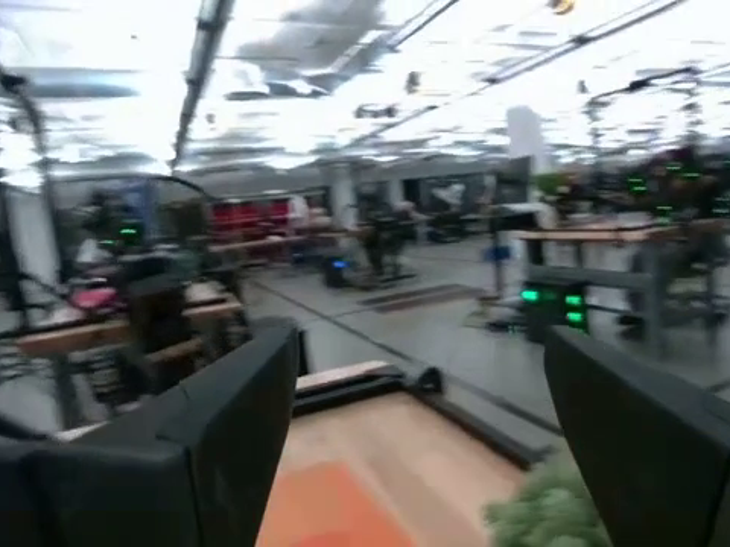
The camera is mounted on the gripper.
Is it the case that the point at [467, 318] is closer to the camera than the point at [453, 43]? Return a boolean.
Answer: True
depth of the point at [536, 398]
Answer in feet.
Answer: 9.1 ft.
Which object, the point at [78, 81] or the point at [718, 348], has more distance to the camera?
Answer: The point at [78, 81].
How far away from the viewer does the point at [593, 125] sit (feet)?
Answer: 17.7 ft.
